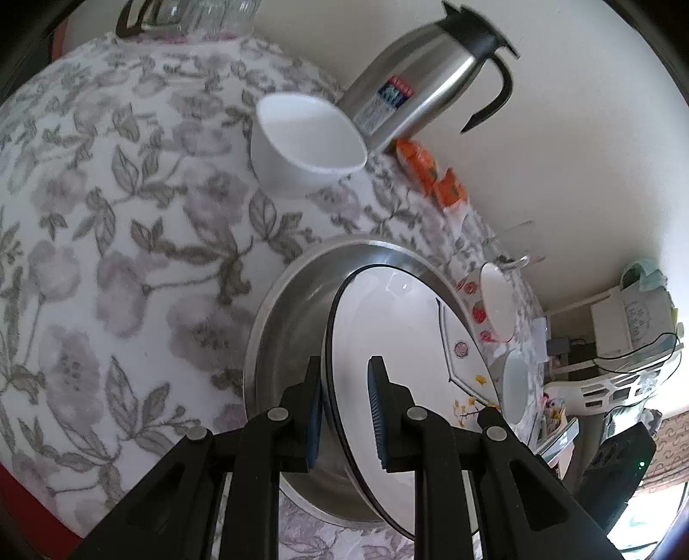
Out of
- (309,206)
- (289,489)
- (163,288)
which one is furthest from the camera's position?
(309,206)

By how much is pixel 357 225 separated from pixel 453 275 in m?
0.174

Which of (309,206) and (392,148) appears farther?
(392,148)

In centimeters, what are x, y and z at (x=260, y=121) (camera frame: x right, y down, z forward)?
(-6.7, -14.2, 17.3)

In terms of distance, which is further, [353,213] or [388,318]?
[353,213]

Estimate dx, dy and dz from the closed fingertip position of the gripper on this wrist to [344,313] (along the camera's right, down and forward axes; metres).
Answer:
(0.001, -0.025, 0.011)

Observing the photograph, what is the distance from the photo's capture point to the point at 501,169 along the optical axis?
43.4cm

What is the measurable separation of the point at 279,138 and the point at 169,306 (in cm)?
21.4

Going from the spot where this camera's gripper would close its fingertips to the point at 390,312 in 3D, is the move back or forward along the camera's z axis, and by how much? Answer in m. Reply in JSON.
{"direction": "forward", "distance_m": 0.050}

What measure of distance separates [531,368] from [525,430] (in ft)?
0.480

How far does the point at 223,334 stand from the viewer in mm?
180

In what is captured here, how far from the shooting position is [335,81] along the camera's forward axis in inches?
14.54

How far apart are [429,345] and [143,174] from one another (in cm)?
28.6

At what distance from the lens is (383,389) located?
93 millimetres

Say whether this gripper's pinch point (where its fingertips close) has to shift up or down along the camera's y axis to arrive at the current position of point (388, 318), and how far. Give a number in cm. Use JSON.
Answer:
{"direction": "up", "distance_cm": 2.0}

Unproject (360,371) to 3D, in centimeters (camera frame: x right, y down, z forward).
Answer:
(0.9, 4.2, 14.4)

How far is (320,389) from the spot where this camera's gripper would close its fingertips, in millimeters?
30

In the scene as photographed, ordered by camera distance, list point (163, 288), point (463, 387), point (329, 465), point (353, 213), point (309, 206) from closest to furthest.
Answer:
point (329, 465), point (163, 288), point (463, 387), point (309, 206), point (353, 213)

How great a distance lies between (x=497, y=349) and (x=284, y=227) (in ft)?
1.271

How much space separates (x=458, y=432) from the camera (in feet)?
0.237

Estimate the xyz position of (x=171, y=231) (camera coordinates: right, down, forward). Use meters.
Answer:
(-0.137, -0.051, 0.173)

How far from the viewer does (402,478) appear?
0.117 metres

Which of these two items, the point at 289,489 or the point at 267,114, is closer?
the point at 289,489

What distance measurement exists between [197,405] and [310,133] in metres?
0.287

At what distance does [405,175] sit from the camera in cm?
37.4

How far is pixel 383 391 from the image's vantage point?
9.3 cm

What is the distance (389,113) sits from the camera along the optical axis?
0.287 m
